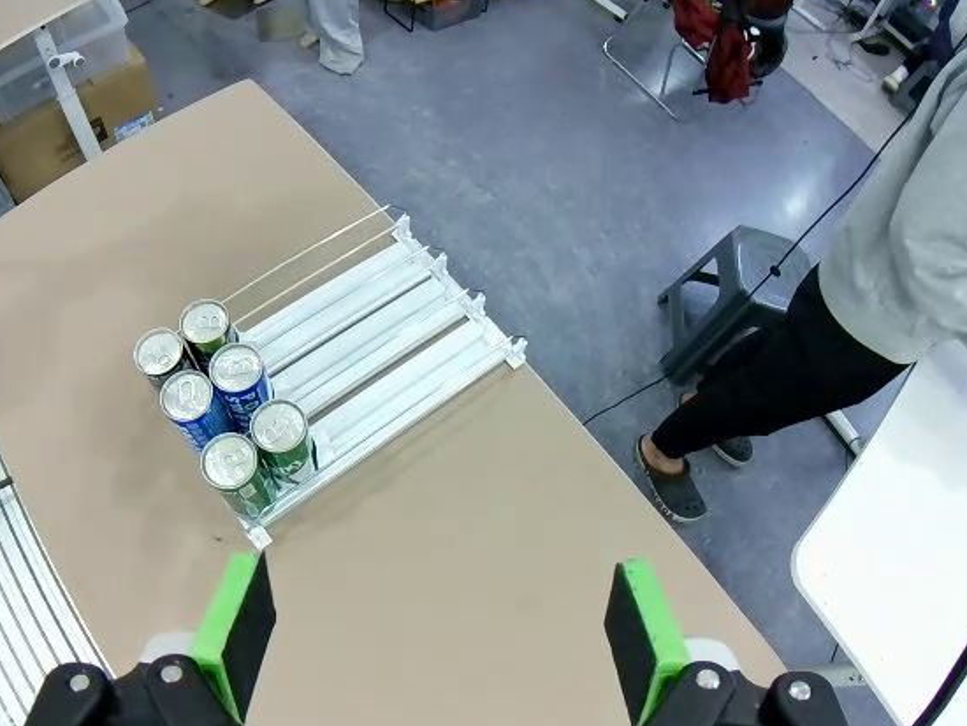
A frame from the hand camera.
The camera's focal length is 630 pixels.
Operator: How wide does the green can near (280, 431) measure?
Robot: About 47mm.
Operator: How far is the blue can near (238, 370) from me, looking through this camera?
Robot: About 573mm.
